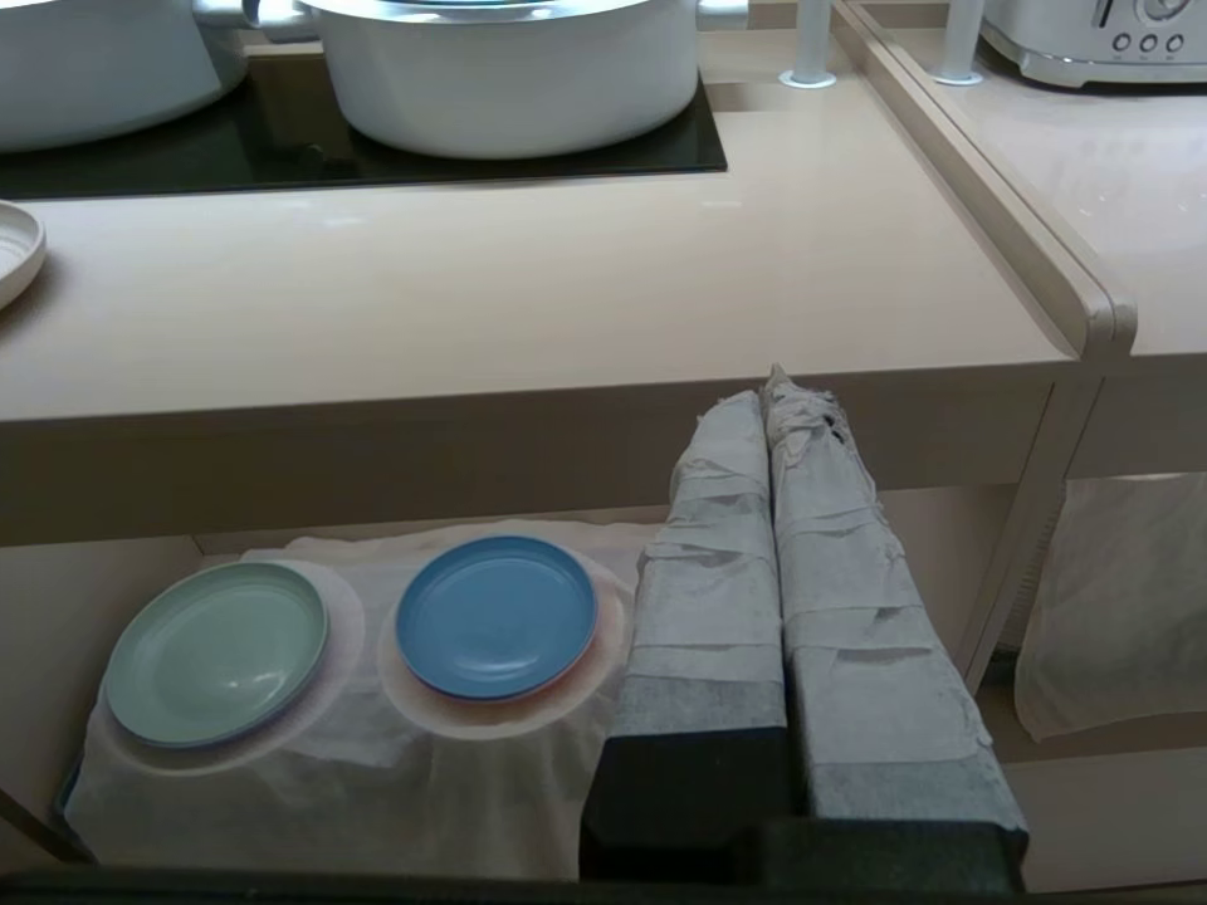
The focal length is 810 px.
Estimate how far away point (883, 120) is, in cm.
70.8
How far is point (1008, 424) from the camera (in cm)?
46.4
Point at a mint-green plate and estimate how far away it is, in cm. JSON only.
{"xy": [218, 651], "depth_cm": 77.4}
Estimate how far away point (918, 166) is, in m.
0.626
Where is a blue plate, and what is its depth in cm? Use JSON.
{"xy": [497, 605], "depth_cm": 81.4}
